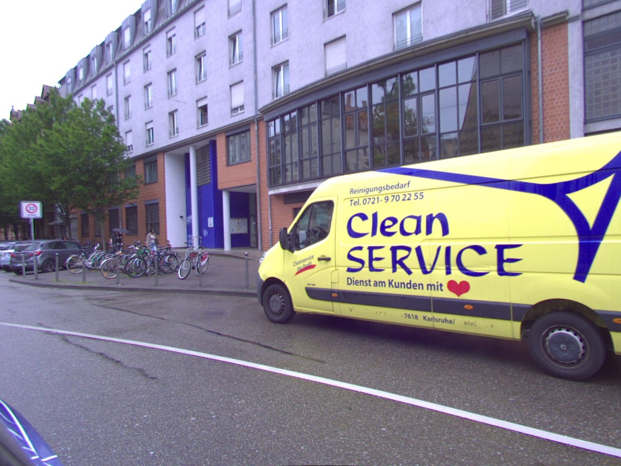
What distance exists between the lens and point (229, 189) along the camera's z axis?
2282cm

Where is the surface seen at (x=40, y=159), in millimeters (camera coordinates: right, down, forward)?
(-17791, -4739, 26292)

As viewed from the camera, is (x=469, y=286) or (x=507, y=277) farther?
(x=469, y=286)

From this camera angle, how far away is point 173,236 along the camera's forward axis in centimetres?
2875

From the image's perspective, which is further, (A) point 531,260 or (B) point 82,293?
(B) point 82,293

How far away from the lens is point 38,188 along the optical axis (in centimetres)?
3050

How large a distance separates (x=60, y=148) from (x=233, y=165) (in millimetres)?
11752

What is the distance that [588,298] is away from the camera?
3661 millimetres

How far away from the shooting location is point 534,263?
396 cm

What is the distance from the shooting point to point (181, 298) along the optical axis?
10.6 m

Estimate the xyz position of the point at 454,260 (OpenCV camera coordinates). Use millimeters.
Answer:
(1716, 322, 4539)

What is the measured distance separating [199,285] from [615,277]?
378 inches

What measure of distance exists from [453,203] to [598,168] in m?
1.47

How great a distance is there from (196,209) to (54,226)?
1021 inches

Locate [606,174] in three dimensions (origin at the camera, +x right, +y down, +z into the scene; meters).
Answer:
(2.88, -0.55, 3.65)

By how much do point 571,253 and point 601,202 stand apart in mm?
547

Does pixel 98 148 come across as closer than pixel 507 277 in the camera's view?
No

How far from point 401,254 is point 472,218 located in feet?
3.31

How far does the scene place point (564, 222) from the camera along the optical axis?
150 inches

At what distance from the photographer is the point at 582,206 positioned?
12.2 ft

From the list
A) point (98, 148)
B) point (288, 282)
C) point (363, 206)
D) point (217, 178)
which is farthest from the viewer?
point (98, 148)

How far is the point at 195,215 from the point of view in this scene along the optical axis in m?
26.1

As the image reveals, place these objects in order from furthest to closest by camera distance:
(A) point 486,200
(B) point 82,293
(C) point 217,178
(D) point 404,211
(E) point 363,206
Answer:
(C) point 217,178 → (B) point 82,293 → (E) point 363,206 → (D) point 404,211 → (A) point 486,200
